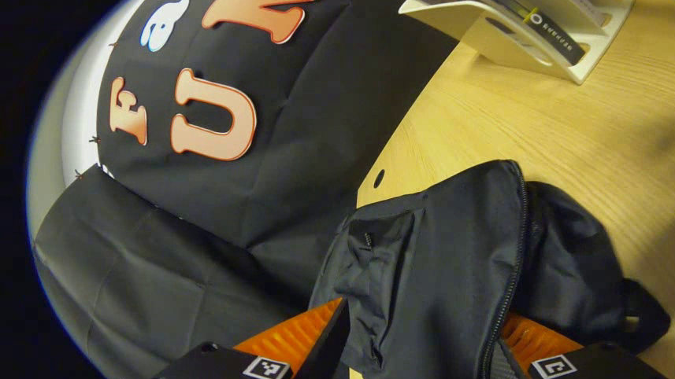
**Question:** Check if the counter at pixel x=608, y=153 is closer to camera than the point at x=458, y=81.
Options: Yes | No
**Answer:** Yes

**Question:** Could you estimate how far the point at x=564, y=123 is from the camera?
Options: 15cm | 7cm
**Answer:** 15cm

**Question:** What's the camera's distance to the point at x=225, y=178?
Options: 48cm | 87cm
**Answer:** 87cm

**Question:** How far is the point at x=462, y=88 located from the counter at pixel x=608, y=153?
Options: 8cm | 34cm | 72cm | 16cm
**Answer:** 34cm

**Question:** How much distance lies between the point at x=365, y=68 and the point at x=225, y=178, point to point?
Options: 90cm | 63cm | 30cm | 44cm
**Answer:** 63cm

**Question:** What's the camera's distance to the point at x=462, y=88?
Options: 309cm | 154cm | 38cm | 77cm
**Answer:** 38cm

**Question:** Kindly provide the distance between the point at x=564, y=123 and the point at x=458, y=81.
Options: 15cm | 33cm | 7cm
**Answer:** 33cm

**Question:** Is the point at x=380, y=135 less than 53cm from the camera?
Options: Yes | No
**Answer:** No

